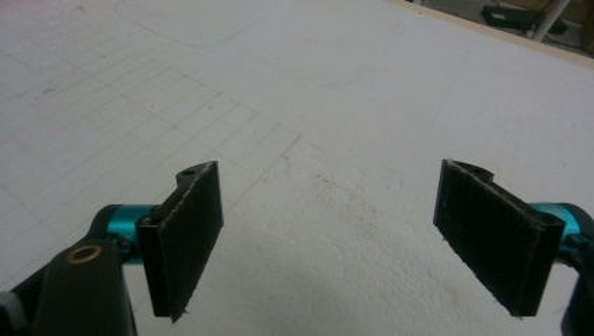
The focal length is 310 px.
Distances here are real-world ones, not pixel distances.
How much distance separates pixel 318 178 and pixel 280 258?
59mm

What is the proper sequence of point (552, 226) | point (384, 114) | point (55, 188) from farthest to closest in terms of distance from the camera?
1. point (384, 114)
2. point (55, 188)
3. point (552, 226)

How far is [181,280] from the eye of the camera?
73mm

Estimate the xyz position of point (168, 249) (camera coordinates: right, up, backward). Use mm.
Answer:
(-29, -18, -68)

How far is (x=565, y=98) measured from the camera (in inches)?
10.74

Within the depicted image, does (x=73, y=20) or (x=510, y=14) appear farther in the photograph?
(x=510, y=14)

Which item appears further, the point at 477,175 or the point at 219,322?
the point at 219,322

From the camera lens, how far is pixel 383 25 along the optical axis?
33.6 centimetres

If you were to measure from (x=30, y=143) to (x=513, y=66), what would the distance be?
1.359 feet

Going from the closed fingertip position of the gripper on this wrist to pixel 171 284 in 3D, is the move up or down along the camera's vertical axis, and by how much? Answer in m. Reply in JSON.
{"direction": "down", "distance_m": 0.020}

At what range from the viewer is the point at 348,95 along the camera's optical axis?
0.833 ft

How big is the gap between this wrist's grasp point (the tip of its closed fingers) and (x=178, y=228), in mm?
55

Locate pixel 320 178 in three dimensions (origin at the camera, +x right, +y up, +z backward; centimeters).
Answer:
(1.5, -0.7, -19.7)

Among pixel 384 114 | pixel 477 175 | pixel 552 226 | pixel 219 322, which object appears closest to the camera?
pixel 552 226

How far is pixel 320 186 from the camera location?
0.633ft

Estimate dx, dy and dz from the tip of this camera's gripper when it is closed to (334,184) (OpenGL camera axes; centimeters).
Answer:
(1.5, -0.4, -8.3)

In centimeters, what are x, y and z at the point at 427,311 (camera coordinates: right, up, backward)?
(6.5, -7.1, -15.0)

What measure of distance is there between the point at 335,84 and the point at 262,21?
127 millimetres

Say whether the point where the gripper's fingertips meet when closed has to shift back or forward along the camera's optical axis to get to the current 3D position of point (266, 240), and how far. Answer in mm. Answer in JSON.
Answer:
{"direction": "forward", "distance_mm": 56}

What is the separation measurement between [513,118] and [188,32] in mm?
306

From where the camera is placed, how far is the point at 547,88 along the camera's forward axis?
280 millimetres

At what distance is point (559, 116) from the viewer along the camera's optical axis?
0.255 meters

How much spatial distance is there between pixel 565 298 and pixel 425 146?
11.6cm

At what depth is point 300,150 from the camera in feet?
0.694

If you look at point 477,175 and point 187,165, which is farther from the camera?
point 187,165

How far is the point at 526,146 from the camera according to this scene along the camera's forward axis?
23.0 centimetres

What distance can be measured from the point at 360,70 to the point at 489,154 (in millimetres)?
128
